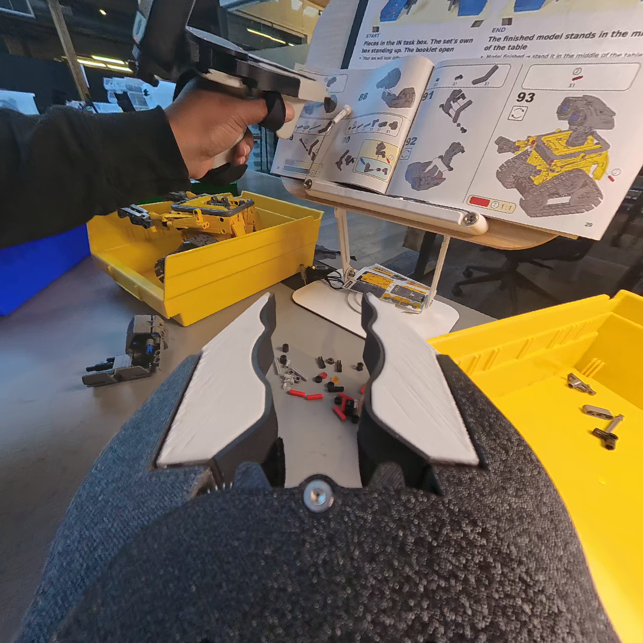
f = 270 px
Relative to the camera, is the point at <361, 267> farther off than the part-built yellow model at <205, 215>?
Yes
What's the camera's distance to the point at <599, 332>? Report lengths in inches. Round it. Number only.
12
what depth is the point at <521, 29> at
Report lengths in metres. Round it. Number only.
0.23
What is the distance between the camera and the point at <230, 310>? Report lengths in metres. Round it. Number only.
0.39
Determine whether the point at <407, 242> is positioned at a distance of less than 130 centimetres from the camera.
No
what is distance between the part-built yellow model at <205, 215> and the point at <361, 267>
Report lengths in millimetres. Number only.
297
